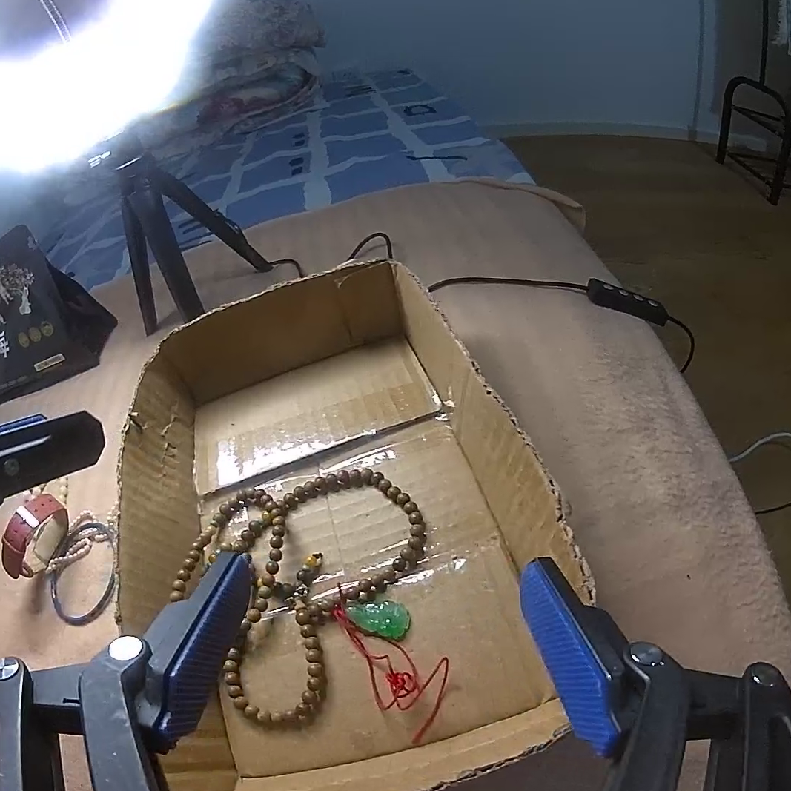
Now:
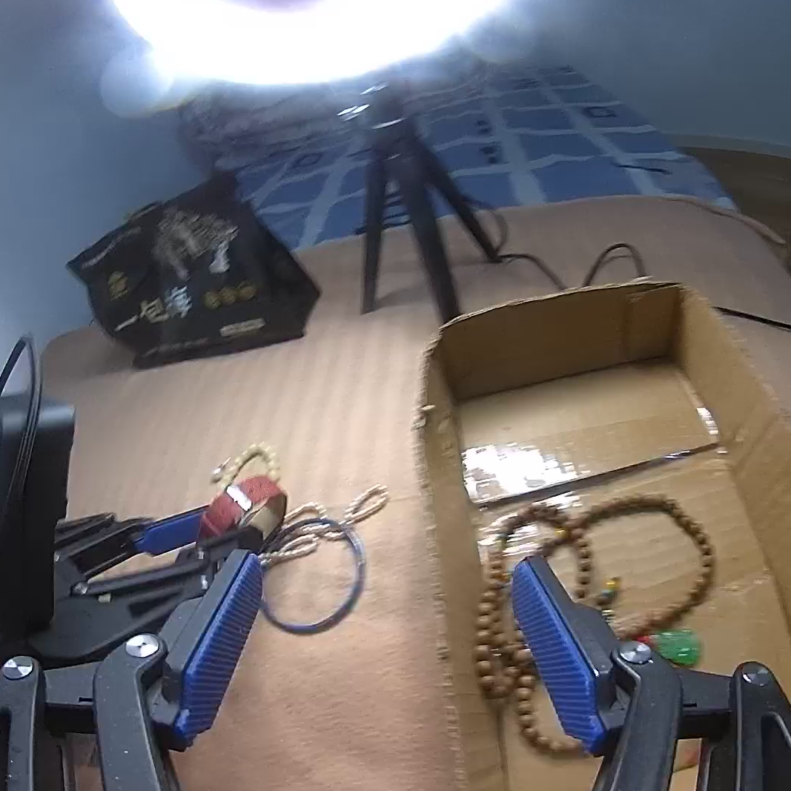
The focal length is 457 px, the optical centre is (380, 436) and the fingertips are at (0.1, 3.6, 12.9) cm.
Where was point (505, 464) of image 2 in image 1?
[228, 456]
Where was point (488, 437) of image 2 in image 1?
[217, 433]
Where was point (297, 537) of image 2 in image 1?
[77, 541]
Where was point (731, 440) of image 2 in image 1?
[447, 405]
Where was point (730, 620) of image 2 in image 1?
[446, 590]
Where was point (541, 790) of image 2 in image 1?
[261, 761]
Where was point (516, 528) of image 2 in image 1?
[232, 515]
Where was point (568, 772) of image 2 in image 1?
[281, 743]
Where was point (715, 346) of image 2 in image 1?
[421, 314]
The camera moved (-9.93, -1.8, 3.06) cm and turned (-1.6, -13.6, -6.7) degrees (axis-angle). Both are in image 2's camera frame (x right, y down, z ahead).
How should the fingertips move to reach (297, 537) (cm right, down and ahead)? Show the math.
In image 1: (77, 541)
Lens distortion: too large to triangulate
Depth ≈ 27.5 cm
Right of the camera ≈ -5.2 cm
Down from the camera ≈ 6.2 cm
From the fingertips = (right, down, depth) − fingertips = (-5.2, 6.2, 27.5) − (0.1, 3.6, 12.9) = (-5.3, 2.6, 14.6) cm
Between the fingers? no
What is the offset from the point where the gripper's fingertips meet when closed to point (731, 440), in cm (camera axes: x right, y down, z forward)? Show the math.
In image 1: (447, 405)
Lens distortion: too large to triangulate
Depth ≈ 19.9 cm
Right of the camera ≈ 19.5 cm
Down from the camera ≈ 0.2 cm
From the fingertips = (right, down, depth) − fingertips = (19.5, 0.2, 19.9) − (0.1, 3.6, 12.9) = (19.4, -3.4, 7.0) cm
Between the fingers? no
